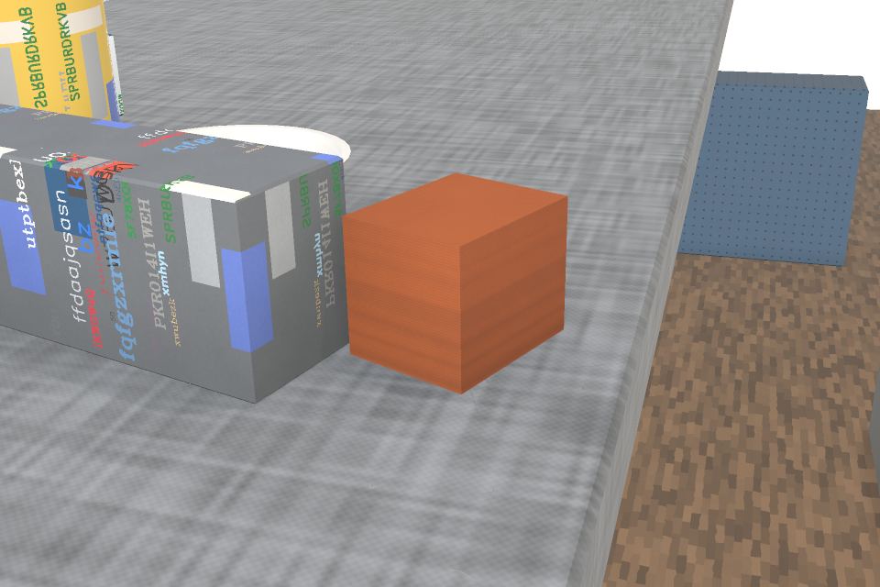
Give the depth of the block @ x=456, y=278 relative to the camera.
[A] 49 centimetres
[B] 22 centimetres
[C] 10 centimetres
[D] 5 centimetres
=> B
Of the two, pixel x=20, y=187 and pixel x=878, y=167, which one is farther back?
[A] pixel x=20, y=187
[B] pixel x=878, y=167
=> B
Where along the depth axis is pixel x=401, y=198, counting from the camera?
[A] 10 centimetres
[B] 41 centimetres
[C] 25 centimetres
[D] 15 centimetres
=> C
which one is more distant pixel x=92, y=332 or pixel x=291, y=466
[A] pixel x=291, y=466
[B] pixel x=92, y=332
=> B
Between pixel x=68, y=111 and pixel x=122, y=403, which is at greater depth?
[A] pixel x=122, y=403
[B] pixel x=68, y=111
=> B
